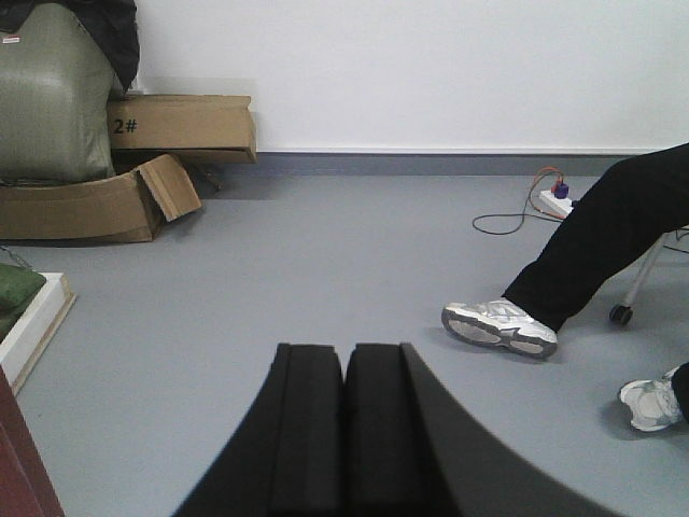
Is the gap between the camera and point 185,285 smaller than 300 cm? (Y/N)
Y

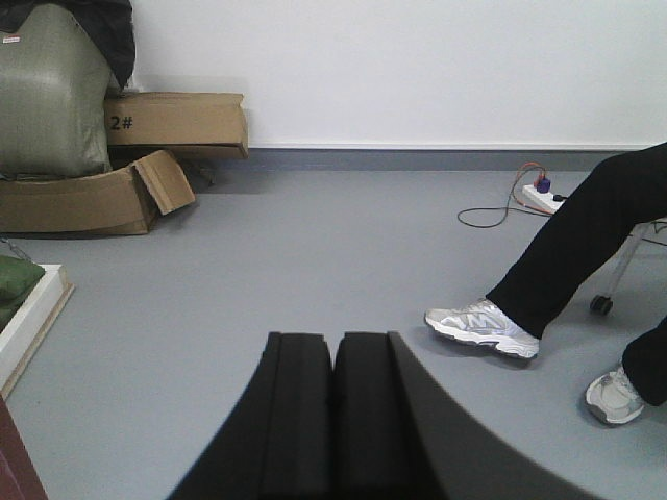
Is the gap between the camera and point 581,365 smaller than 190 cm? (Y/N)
Y

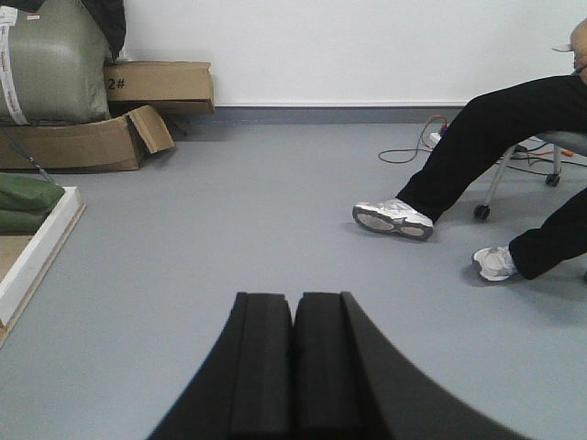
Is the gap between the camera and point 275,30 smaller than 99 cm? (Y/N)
N

